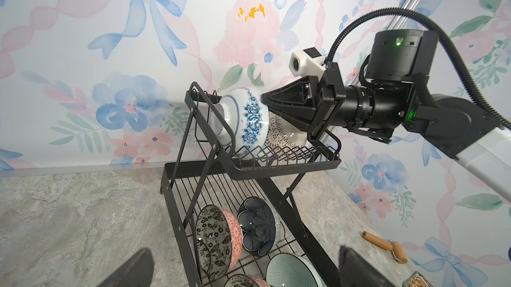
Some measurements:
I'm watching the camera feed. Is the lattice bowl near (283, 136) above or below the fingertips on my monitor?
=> The lattice bowl near (283, 136) appears above the fingertips in the picture.
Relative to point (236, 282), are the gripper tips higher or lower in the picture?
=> The gripper tips are higher in the picture.
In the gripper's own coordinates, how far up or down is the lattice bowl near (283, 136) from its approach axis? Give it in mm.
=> Move 71 mm down.
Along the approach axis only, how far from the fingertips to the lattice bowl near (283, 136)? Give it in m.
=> 0.286 m along the approach axis.
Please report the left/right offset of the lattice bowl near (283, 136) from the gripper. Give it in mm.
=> Approximately 70 mm to the right.
